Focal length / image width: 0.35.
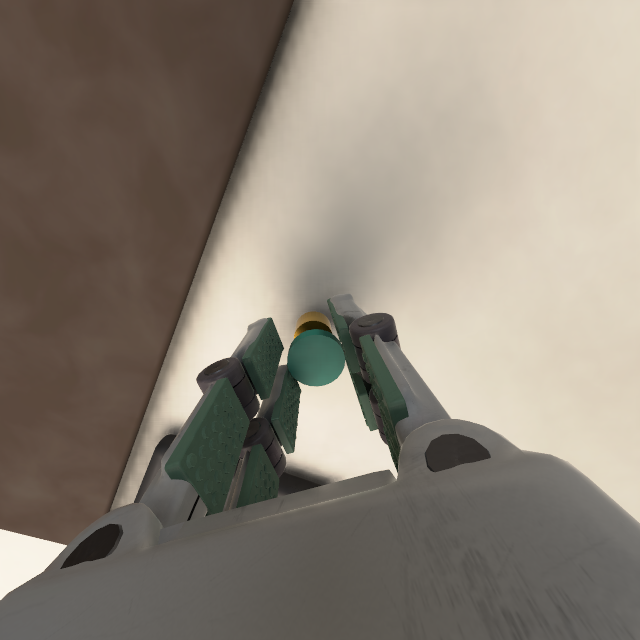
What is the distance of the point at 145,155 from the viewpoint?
0.422ft

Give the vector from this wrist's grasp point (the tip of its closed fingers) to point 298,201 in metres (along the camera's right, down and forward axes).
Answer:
(-0.010, -0.095, 0.029)

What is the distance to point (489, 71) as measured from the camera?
0.138 m

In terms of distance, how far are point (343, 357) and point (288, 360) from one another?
0.030 meters

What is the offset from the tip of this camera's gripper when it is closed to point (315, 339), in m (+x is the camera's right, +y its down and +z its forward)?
(0.001, -0.011, 0.007)

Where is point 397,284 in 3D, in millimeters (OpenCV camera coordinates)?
(54, -25, 176)

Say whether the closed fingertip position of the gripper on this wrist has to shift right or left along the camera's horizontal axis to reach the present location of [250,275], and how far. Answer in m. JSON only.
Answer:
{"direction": "left", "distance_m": 0.044}

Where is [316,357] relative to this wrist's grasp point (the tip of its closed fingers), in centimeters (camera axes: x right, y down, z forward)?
(0.1, -0.1, 1.1)

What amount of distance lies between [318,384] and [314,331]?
3.1 cm

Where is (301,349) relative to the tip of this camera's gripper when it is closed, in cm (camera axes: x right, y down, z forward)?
(-0.7, -0.6, 0.9)

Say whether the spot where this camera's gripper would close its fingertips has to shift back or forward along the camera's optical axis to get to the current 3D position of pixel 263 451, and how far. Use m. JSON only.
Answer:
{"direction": "back", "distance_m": 0.034}

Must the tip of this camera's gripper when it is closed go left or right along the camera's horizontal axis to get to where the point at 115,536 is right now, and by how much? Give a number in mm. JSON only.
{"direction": "left", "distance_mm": 29}

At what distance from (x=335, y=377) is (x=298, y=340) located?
31 mm

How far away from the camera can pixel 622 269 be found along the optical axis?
7.01 inches

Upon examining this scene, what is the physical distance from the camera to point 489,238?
0.550 ft

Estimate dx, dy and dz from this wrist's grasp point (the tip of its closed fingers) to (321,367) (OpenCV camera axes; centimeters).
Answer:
(0.4, 0.5, 1.3)

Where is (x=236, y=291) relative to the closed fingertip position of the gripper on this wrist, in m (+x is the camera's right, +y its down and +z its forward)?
(-0.054, -0.041, 0.046)

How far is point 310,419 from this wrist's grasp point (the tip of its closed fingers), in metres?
0.104

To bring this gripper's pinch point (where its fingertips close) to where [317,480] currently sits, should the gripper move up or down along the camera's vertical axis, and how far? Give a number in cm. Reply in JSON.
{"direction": "down", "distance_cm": 12.8}

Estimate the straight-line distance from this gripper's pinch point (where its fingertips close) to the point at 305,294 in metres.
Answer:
0.063
